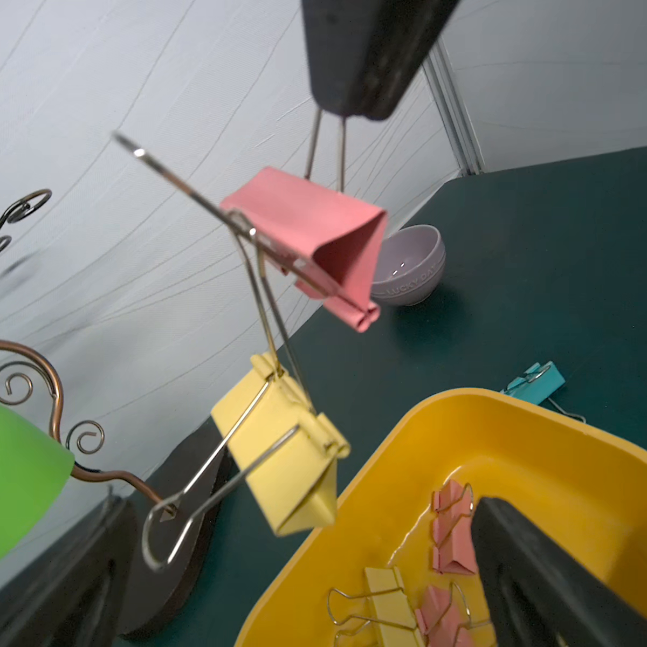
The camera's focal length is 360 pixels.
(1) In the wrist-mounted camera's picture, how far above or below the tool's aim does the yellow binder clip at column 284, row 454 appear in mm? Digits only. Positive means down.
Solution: -13
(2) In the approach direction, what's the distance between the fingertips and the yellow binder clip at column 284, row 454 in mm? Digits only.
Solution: 9
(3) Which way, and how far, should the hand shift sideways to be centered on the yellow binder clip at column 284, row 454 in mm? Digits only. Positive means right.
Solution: -5
